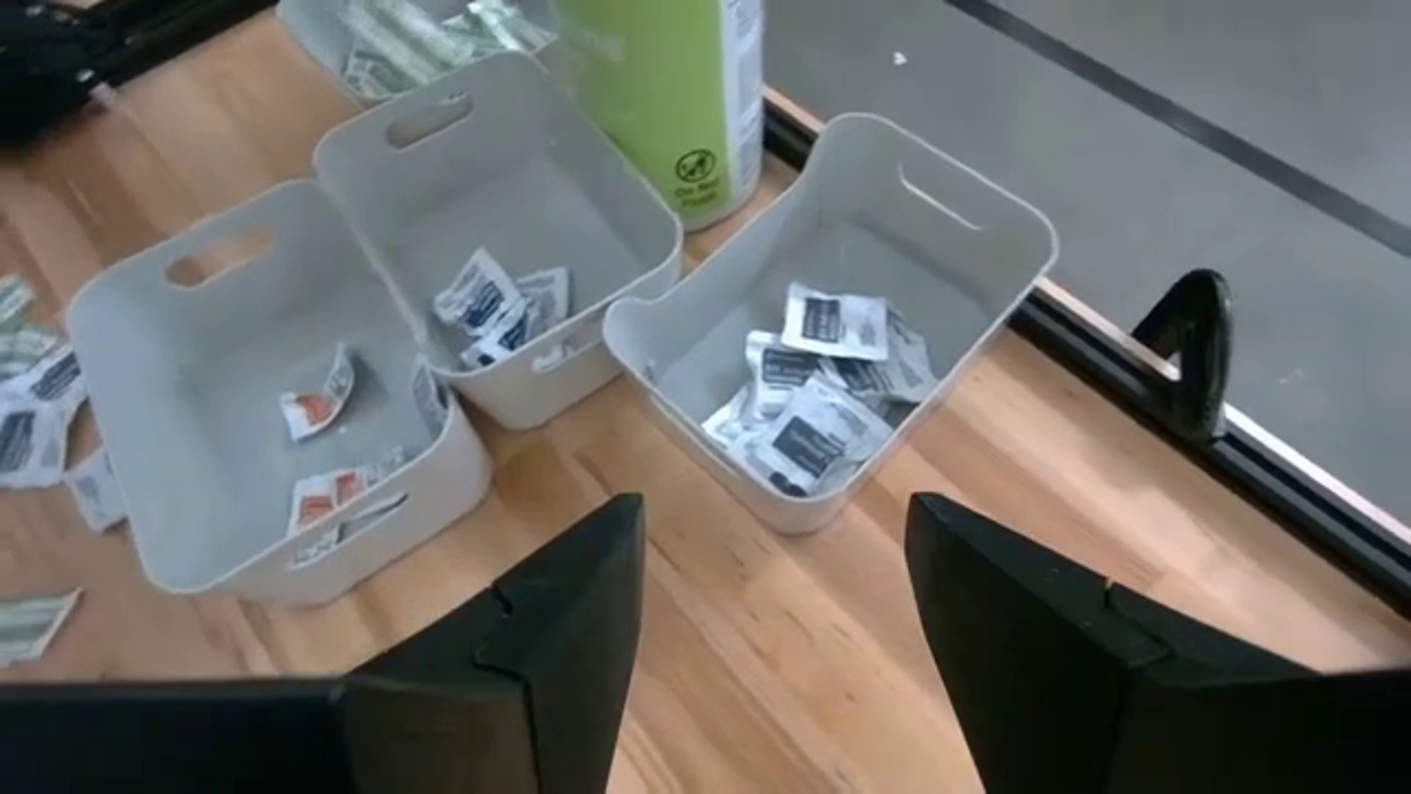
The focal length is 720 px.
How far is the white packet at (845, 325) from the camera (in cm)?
39.3
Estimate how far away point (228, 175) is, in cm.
49.7
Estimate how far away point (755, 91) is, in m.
0.390
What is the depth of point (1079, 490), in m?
0.363
